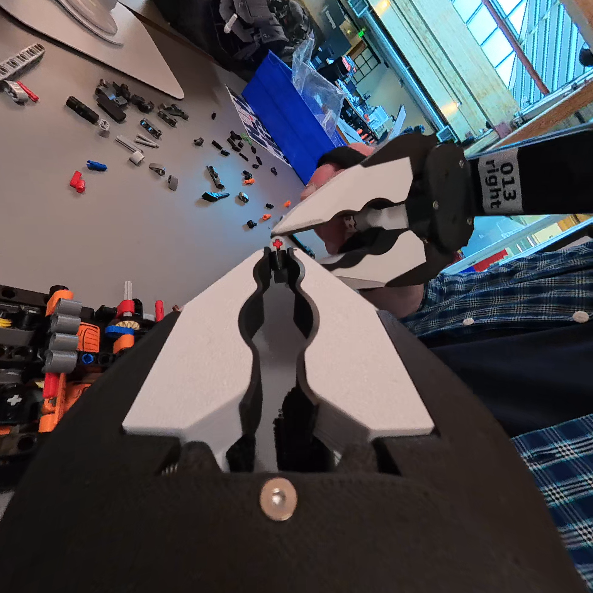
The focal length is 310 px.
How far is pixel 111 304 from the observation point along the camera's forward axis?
0.200 m

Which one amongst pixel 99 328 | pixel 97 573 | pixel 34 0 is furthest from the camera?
pixel 34 0

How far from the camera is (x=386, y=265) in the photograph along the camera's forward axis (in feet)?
0.622

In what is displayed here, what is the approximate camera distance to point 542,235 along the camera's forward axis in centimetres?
461.4

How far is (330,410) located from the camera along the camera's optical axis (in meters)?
0.069

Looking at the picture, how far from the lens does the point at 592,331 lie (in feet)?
0.925

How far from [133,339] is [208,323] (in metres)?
0.110

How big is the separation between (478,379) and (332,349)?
273 millimetres

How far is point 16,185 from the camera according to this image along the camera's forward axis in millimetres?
185

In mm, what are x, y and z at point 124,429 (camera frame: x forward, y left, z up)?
(63, 35, -27)

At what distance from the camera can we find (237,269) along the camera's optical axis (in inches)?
4.47

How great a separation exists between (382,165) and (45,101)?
0.271 m

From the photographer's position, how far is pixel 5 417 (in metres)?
0.113

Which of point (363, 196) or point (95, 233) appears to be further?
point (95, 233)

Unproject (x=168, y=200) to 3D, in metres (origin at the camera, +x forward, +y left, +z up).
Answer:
(0.297, 0.127, 0.095)

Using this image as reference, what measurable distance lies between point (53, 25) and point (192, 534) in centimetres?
43.9

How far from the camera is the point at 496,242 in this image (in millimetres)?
4852

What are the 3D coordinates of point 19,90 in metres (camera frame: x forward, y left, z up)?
(0.210, 0.202, 0.151)

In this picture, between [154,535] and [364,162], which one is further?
[364,162]

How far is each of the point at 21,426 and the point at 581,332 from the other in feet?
1.293

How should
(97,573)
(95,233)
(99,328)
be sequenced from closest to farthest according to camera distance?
(97,573) < (99,328) < (95,233)

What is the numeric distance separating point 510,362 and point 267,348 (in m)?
0.220

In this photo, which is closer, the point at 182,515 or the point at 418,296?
the point at 182,515
